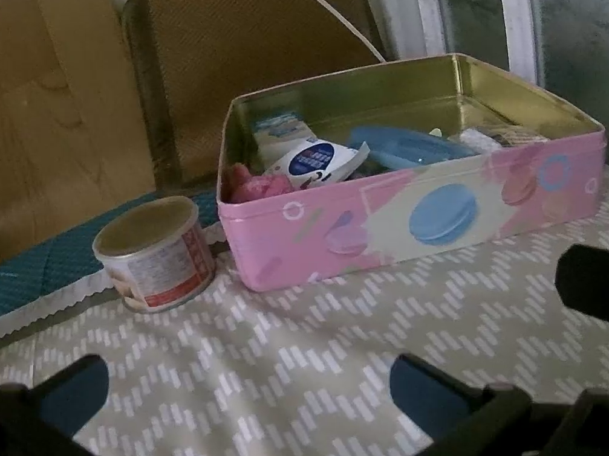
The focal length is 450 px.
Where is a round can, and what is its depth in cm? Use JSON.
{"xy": [156, 252], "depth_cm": 30.2}
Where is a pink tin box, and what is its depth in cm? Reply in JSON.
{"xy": [420, 225], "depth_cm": 28.0}
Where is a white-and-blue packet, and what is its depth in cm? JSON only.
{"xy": [314, 162], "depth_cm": 38.6}
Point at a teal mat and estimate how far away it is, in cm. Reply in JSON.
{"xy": [32, 273], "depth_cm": 44.3}
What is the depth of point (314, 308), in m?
0.28
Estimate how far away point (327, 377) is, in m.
0.23
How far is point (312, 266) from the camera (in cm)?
29.8
